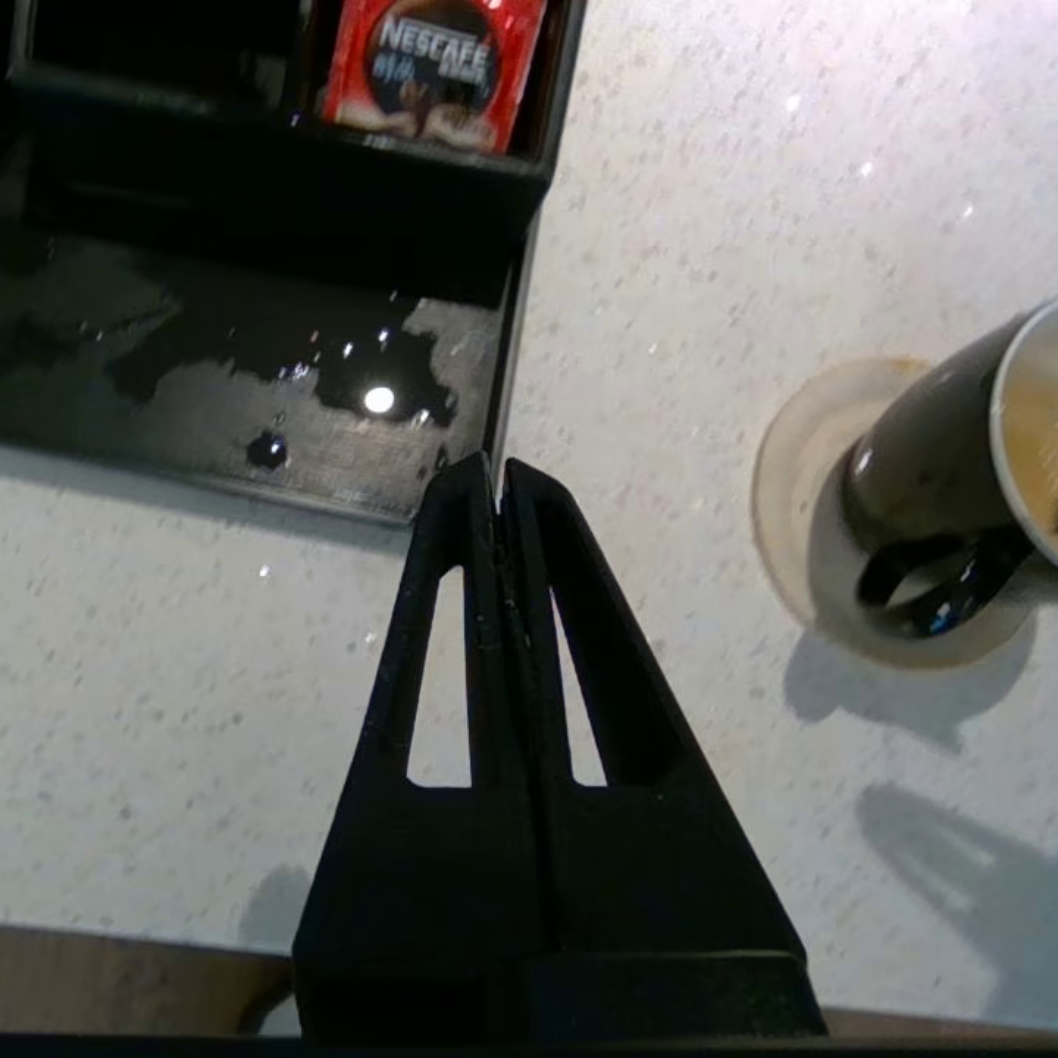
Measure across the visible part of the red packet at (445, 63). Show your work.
Physical size ~ 6.4 cm
Edge pixels: (337, 44), (526, 78)
Size in the image = sqrt((526 - 337)**2 + (78 - 44)**2) = 192 px
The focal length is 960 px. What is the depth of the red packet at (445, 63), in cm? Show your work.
Depth = focal length * physical size / size in the image = 960 * 6.4 / 192 = 32.0 cm
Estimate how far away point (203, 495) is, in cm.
32.8
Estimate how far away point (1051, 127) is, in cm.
39.9
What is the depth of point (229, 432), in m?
0.327
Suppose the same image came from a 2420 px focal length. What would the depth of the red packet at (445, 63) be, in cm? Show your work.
Depth = focal length * physical size / size in the image = 2420 * 6.4 / 192 = 80.7 cm
